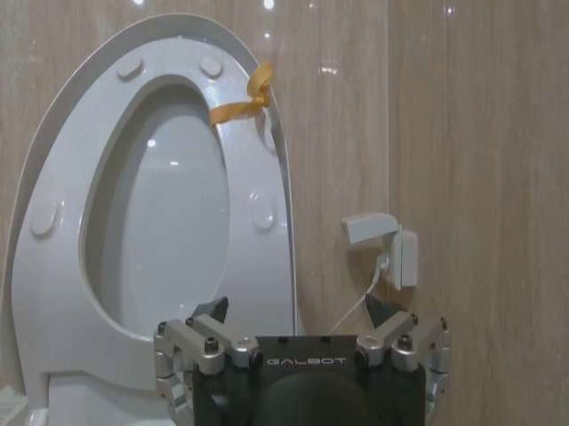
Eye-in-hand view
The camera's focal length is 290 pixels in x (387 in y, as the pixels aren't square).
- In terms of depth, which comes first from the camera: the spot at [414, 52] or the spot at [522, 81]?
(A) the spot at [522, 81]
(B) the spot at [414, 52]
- A
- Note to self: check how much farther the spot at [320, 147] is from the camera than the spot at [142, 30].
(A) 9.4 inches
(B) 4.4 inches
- A
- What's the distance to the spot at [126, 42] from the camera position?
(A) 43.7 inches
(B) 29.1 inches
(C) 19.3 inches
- C
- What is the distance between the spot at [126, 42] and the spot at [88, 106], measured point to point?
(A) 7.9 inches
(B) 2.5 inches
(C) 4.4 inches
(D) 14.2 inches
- C
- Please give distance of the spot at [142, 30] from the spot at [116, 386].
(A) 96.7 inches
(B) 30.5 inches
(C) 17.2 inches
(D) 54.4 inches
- C
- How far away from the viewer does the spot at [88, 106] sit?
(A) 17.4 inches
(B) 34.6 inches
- A
